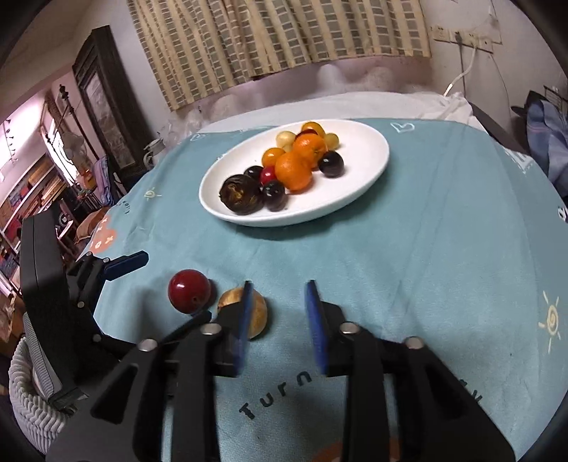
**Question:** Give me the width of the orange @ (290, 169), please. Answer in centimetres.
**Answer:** 4.6cm

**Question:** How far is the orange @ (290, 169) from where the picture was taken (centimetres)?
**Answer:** 23.1cm

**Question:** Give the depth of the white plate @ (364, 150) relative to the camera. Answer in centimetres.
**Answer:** 26.5cm

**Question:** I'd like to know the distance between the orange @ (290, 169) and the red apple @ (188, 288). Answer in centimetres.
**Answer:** 15.8cm

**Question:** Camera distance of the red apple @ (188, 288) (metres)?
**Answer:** 0.168m

